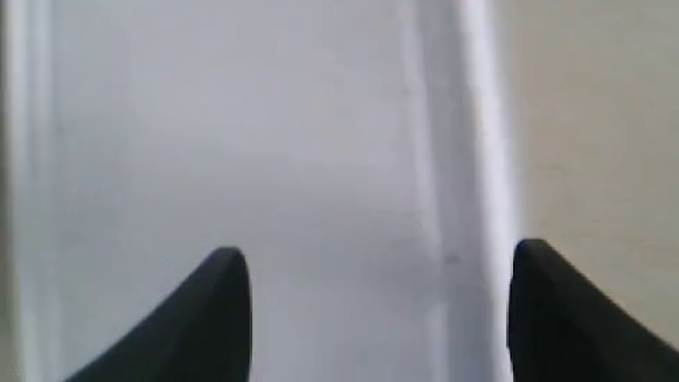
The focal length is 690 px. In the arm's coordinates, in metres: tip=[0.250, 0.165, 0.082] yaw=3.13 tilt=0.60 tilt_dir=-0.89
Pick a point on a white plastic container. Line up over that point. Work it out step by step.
White plastic container: pixel (253, 41)
Where the gripper would land: (491, 245)
Error right in the image ≈ -0.085 m
Error up in the image ≈ 0.067 m
Image right, in the arm's axes = (cos(yaw), sin(yaw)) = (cos(3.13), sin(3.13)) = (-1.000, 0.012)
Image up, in the arm's axes = (-sin(yaw), cos(yaw)) = (-0.012, -1.000)
Move = error right · image right + error up · image up = -0.085 · (-1.000, 0.012) + 0.067 · (-0.012, -1.000) = (0.084, -0.068) m
New position = tip + move = (0.250, 0.165) + (0.084, -0.068) = (0.334, 0.097) m
Distance to move = √(0.084² + (-0.068)²) = 0.108 m
Lined up already (within 0.02 m)? 0.108 ≥ 0.02, so no
